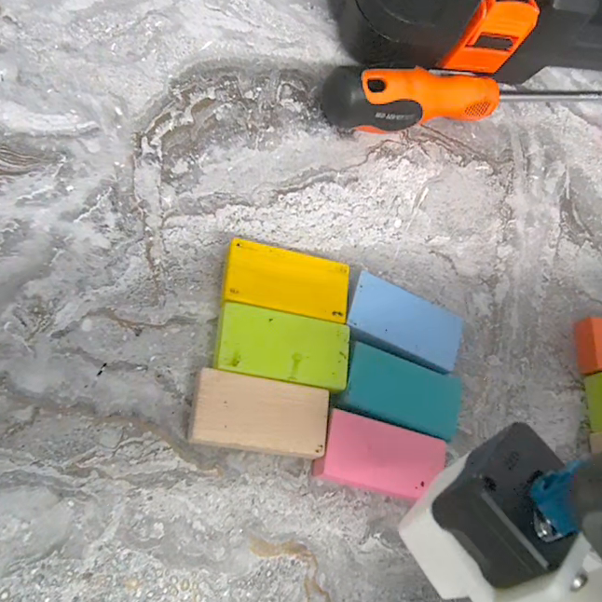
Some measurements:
- how long is the plain wood block near [261, 415]
Answer in cm.
- 5.9 cm
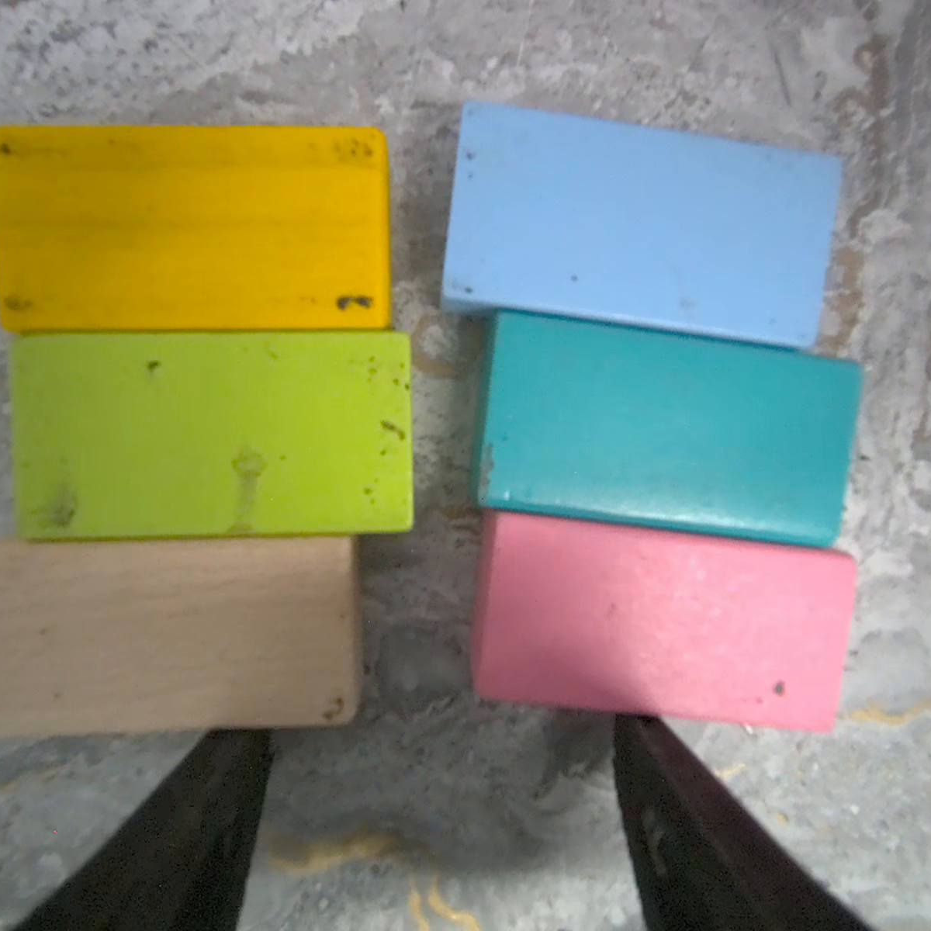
- how long is the pink block near [622, 618]
Answer in cm.
- 6.1 cm
